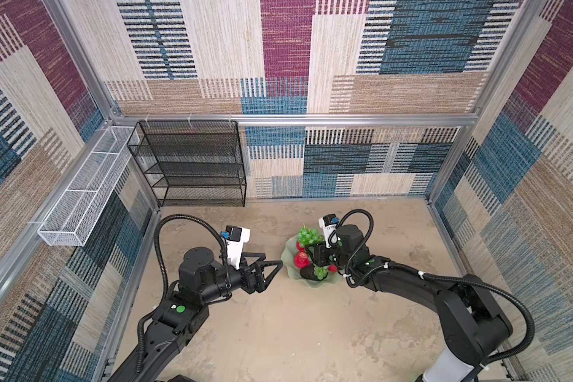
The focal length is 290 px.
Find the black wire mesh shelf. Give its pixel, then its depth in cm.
(181, 163), 112.5 cm
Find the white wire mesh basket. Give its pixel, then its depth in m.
(70, 221), 0.715 m
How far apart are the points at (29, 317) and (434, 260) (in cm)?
118.5
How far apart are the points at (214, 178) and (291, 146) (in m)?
0.351
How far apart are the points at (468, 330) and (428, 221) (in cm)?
77.7
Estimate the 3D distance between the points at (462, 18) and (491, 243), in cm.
65.5
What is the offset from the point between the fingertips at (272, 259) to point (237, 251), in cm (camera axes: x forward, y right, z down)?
-8.0, -7.2, -2.5
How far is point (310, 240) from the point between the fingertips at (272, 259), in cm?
21.6
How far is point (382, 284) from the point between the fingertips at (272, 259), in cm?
26.2
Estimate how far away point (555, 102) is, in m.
0.693
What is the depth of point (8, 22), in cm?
60.5
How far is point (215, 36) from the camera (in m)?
0.778
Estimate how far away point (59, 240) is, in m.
0.679
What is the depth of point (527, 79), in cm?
77.4
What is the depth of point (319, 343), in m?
0.860
